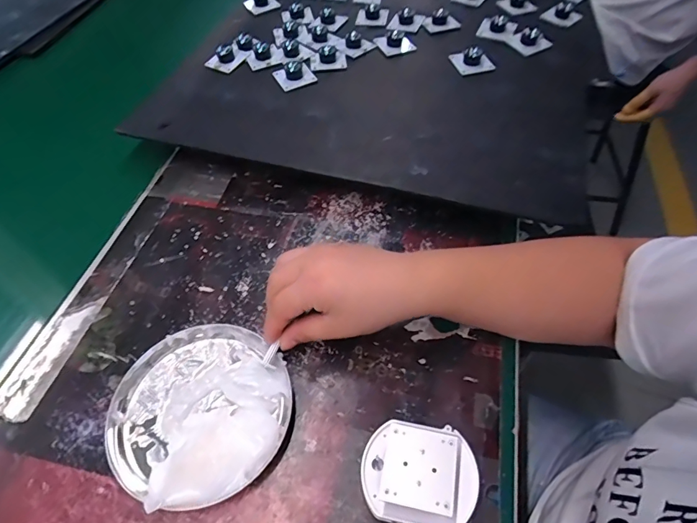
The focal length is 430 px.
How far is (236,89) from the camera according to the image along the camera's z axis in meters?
0.502

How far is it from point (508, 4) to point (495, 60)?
187 millimetres

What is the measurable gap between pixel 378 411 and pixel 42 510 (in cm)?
23.2

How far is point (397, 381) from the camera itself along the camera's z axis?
330 mm

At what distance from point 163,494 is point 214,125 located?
13.84 inches

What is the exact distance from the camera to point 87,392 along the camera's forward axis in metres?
0.331

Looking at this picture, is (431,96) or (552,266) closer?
(552,266)

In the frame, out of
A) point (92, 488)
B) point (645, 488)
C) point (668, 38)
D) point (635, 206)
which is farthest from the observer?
point (635, 206)

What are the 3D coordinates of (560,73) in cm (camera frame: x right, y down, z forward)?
(26.3, -23.4, 53.3)

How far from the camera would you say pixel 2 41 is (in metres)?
0.667

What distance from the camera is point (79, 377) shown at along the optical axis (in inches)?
13.29

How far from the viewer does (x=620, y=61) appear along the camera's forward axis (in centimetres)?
100.2

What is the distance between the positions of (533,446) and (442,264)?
0.296m

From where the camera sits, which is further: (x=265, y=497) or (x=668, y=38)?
(x=668, y=38)

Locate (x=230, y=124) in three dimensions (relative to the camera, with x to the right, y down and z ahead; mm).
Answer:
(-126, -146, 457)

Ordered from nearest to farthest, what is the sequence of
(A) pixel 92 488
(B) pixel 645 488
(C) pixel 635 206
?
(B) pixel 645 488 → (A) pixel 92 488 → (C) pixel 635 206

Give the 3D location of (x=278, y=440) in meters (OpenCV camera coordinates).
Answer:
(-0.048, 0.124, 0.297)

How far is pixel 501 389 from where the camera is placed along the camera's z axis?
0.324m

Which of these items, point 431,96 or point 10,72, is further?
point 10,72

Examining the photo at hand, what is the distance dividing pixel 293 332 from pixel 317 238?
0.407 feet

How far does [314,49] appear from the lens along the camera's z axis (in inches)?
21.72

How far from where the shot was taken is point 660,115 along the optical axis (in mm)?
978

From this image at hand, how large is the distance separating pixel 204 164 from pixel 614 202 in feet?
4.007
